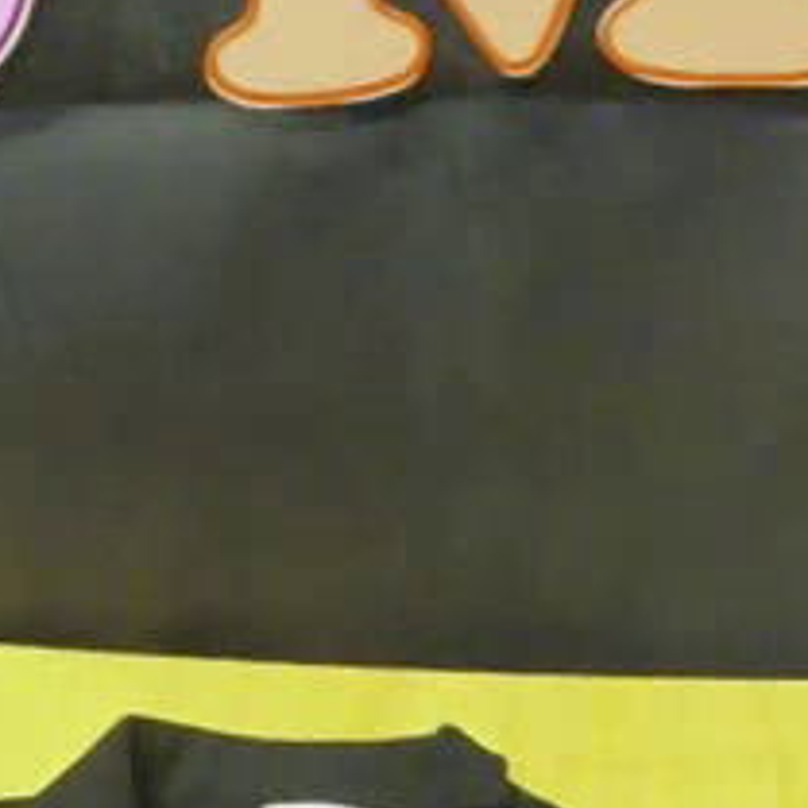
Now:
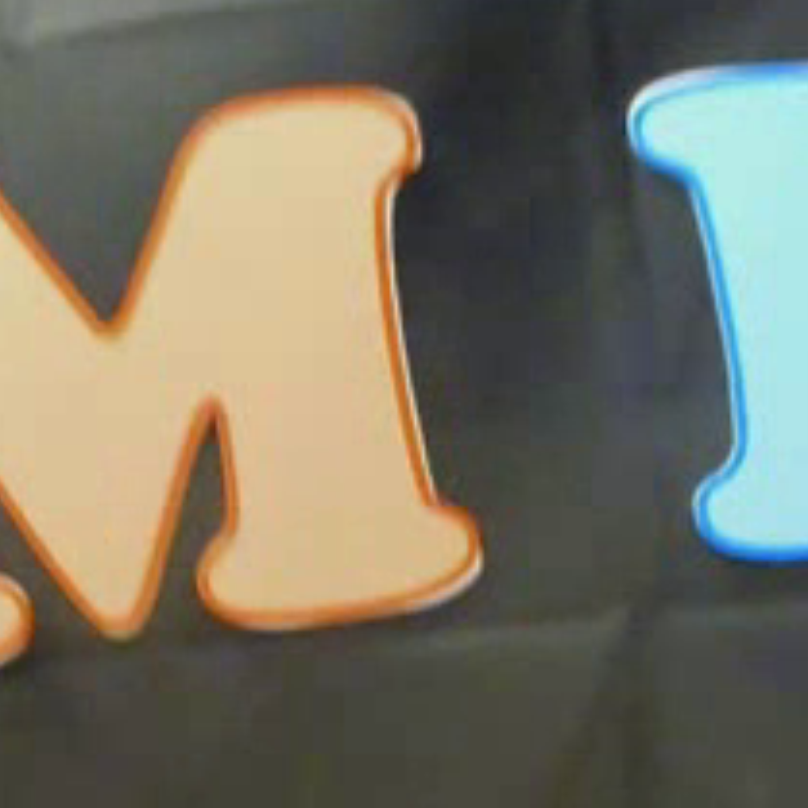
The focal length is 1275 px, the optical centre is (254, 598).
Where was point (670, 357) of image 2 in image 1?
out of view
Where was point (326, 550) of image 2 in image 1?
[728, 21]
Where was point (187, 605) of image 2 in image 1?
[587, 54]
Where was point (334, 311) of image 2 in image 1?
out of view
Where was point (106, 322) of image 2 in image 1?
out of view
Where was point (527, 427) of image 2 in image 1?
out of view
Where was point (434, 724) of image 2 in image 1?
out of view
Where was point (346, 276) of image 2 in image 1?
out of view
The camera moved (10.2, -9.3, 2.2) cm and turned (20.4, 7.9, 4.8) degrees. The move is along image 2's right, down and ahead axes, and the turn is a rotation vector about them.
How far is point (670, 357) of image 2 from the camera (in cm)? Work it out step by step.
Match in image 1: out of view, so can't triangulate
Estimated depth ≈ 64.4 cm
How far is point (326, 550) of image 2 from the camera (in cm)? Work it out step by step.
Match in image 1: (728, 21)
Lens distortion: too large to triangulate
Estimated depth ≈ 65.4 cm
